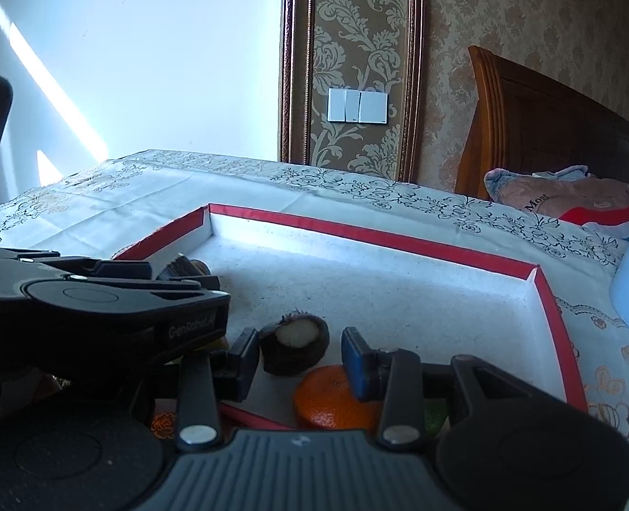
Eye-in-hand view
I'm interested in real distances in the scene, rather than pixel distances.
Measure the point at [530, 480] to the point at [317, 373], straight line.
4.4in.
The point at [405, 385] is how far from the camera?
3.0in.
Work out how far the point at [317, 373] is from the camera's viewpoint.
5.8in.
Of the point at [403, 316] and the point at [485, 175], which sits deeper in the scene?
The point at [485, 175].
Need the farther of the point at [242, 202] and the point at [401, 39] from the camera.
The point at [401, 39].
